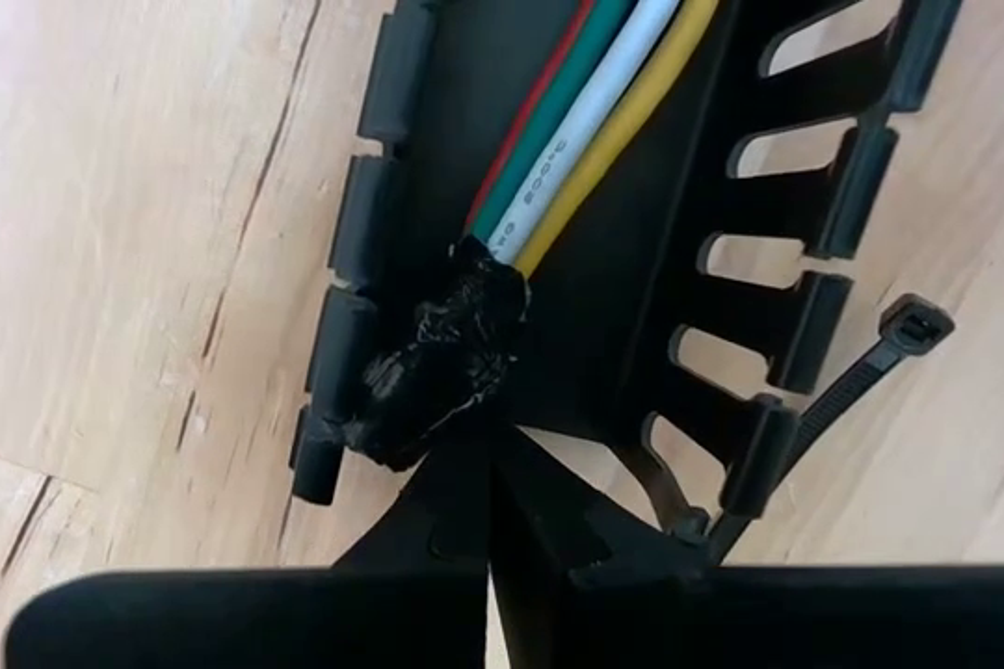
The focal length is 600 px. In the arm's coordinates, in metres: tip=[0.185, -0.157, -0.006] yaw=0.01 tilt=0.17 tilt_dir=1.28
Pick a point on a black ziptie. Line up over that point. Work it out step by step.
Black ziptie: at (845, 381)
Spot straight below the gripper: (483, 440)
Error right in the image ~ 0.061 m
Error up in the image ~ 0.012 m
Image right, in the arm's axes = (cos(yaw), sin(yaw)) = (cos(0.01), sin(0.01)) = (1.000, 0.010)
Image up, in the arm's axes = (-sin(yaw), cos(yaw)) = (-0.010, 1.000)
Move = error right * image right + error up * image up = 0.061 * (1.000, 0.010) + 0.012 * (-0.010, 1.000) = (0.061, 0.013) m
Goal = tip + move = (0.185, -0.157) + (0.061, 0.013) = (0.246, -0.144) m
Distance to move = sqrt(0.061**2 + 0.013**2) = 0.062 m
Lined up already (within 0.02 m)? 0.062 >= 0.02, so no
